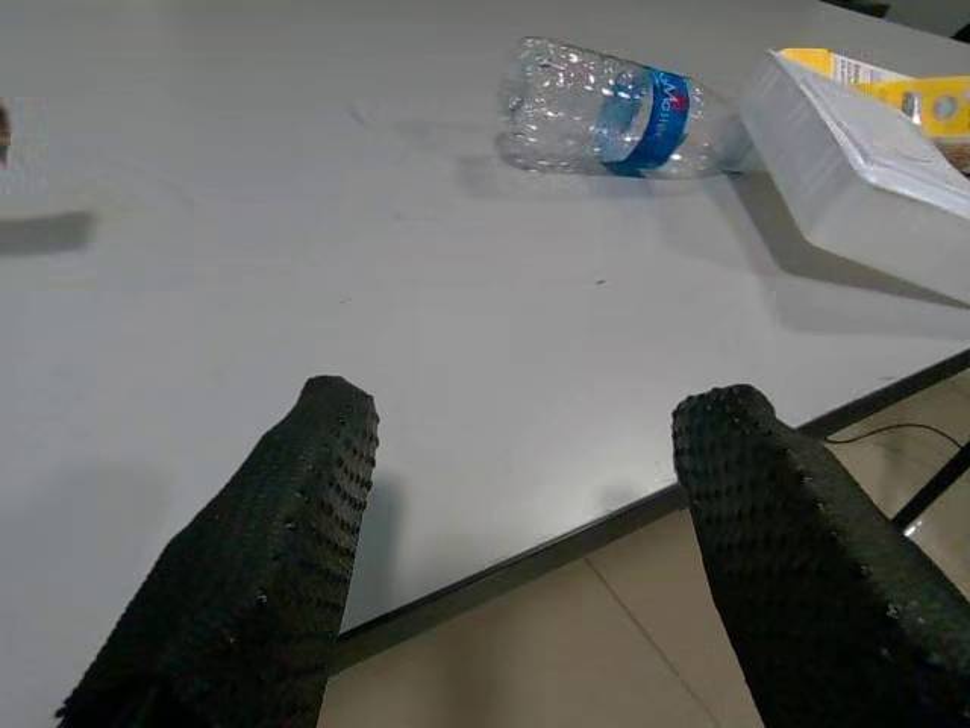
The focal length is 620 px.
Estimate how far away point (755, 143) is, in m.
0.307
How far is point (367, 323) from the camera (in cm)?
19.9
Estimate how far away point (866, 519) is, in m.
0.066
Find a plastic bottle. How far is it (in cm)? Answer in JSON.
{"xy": [584, 109], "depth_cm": 29.7}
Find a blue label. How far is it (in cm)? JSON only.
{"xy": [661, 140], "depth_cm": 30.7}
